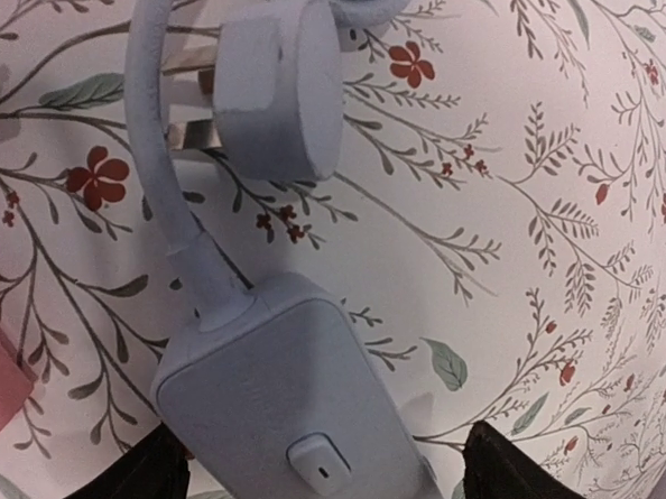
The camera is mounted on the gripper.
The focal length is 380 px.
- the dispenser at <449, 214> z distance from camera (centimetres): Not in frame.
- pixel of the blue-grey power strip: <294, 413>
